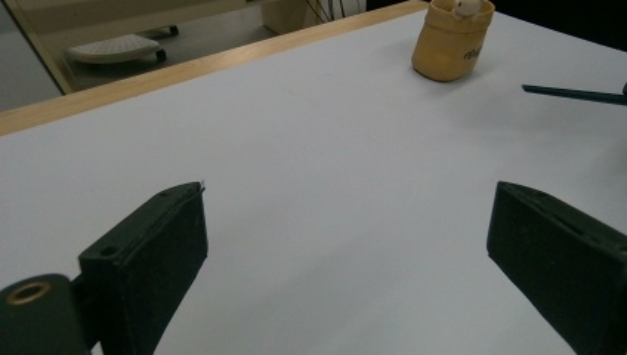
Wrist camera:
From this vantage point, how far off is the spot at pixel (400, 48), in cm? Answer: Roughly 46.4 cm.
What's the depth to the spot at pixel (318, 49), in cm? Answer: The spot at pixel (318, 49) sits about 45.9 cm away.
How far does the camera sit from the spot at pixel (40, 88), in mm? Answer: Estimated at 1133 mm.
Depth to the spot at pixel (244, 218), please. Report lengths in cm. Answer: Close to 24.9 cm.
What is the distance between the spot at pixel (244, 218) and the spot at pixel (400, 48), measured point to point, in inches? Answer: 14.0 in
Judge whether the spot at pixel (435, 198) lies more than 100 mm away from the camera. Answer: yes
